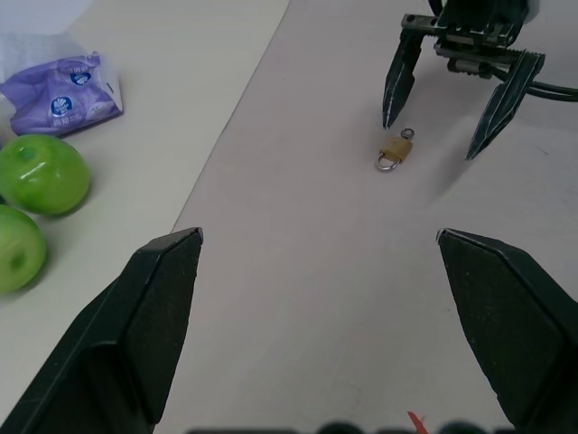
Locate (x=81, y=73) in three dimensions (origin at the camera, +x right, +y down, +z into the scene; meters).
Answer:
(-0.222, -0.156, 0.377)

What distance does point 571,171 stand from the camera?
0.26 meters

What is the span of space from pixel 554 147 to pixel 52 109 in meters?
0.46

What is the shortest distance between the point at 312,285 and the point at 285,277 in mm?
20

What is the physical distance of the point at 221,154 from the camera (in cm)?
34.0

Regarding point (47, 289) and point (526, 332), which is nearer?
point (526, 332)

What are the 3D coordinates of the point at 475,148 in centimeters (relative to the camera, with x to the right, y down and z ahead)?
(12.4, -4.7, 23.5)

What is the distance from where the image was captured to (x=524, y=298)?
6.8cm

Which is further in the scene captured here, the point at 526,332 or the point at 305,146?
the point at 305,146

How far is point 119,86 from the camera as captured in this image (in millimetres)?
442

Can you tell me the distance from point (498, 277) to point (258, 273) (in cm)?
19.5

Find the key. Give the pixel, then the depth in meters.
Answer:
(406,136), 0.304 meters

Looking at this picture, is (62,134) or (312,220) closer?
(312,220)

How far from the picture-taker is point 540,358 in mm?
63

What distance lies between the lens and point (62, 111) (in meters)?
0.36

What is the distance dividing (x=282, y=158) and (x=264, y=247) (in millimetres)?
94

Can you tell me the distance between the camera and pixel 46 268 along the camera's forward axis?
0.959ft

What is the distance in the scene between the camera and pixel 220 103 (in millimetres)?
386
